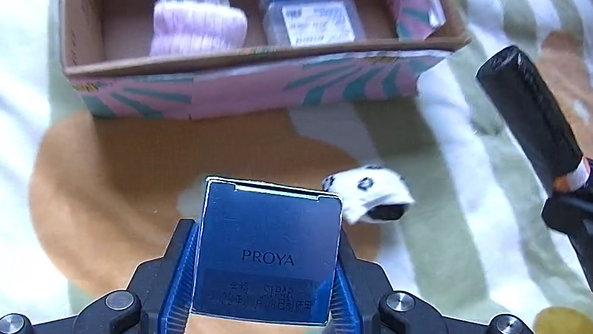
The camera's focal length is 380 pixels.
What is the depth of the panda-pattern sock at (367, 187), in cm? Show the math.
Real size ≈ 4.7 cm
Edges: (362, 166), (376, 223)
Apparent size = sqrt((376 - 362)^2 + (223 - 166)^2) = 59 px
Distance = focal length * real size / apparent size = 380 * 4.7 / 59 = 30.3 cm
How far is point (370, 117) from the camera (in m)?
0.349
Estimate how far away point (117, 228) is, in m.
0.267
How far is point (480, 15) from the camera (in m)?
0.423
